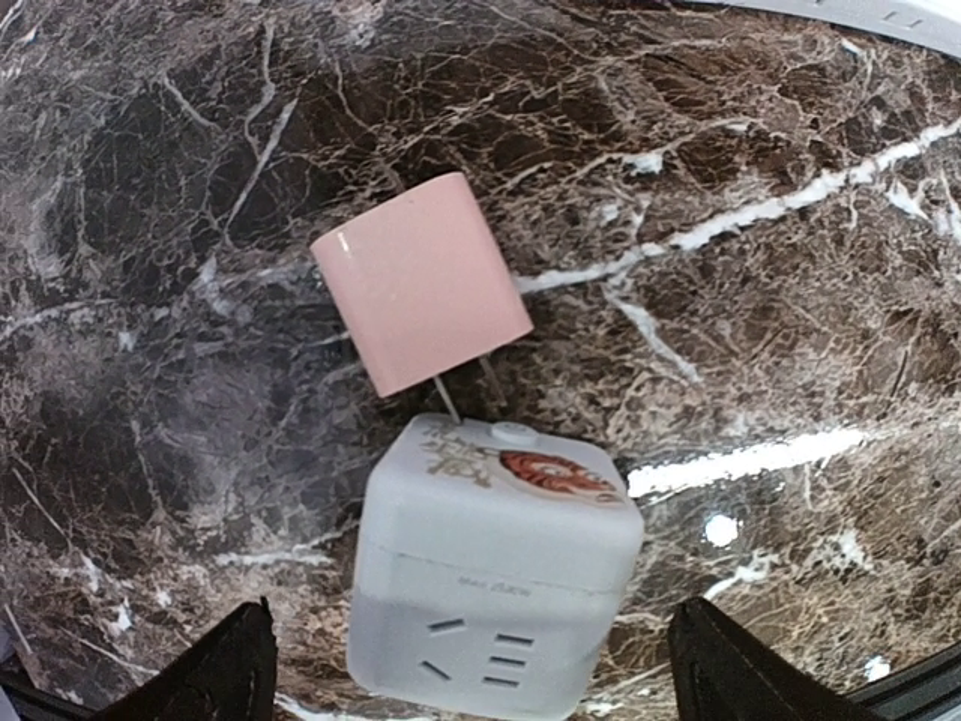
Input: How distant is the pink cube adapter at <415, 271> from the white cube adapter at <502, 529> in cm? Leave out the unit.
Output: 6.0
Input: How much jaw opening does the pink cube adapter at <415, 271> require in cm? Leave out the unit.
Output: 4.0
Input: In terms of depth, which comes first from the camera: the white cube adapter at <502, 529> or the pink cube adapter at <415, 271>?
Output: white cube adapter
